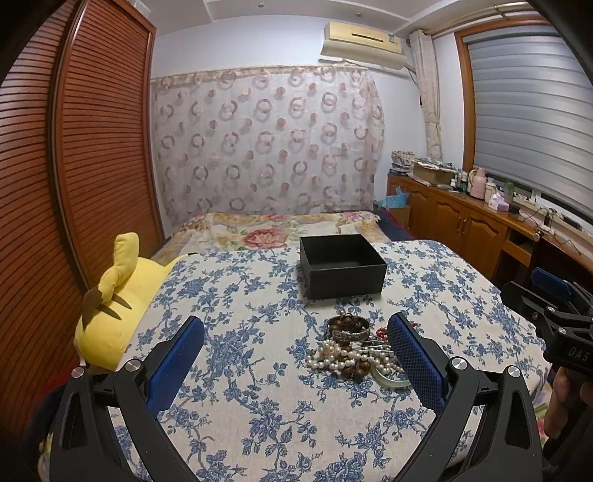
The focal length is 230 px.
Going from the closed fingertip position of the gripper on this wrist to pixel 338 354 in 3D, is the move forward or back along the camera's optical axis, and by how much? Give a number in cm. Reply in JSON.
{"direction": "forward", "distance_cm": 11.3}

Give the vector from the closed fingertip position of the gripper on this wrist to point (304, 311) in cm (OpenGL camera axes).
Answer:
(1.3, -5.5, -20.9)

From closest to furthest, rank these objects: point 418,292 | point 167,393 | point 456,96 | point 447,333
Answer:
1. point 167,393
2. point 447,333
3. point 418,292
4. point 456,96

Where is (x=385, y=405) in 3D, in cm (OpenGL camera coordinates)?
(9.6, -16.4, -19.1)

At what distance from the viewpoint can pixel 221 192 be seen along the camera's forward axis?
6.891ft

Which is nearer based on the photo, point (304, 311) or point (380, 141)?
point (304, 311)

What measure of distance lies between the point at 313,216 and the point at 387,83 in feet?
5.86

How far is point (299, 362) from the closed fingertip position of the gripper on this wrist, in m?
0.16

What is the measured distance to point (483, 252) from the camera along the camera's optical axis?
3.684ft

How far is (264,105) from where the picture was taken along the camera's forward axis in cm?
179.8

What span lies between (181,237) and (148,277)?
726 millimetres

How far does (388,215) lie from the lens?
60.66 inches

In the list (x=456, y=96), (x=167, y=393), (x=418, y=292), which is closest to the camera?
(x=167, y=393)

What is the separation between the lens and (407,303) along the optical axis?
0.34 meters

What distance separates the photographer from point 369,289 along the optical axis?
36.3cm

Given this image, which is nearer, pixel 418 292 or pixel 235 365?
pixel 235 365

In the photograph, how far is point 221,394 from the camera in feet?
0.68

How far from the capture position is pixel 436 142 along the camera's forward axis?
1.75m

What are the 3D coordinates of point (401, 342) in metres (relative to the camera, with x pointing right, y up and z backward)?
(0.049, -0.042, -0.092)

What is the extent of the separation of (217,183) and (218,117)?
656mm

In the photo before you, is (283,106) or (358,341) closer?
(358,341)

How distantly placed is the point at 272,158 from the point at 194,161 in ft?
2.54

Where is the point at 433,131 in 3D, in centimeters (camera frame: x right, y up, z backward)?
(135.6, 119.2, -172.3)

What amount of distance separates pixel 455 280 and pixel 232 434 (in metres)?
0.47

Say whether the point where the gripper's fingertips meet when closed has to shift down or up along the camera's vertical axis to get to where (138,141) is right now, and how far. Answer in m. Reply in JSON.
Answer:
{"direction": "up", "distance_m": 0.632}

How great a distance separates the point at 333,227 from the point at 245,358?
47.85 inches

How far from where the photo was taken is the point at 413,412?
0.18 metres
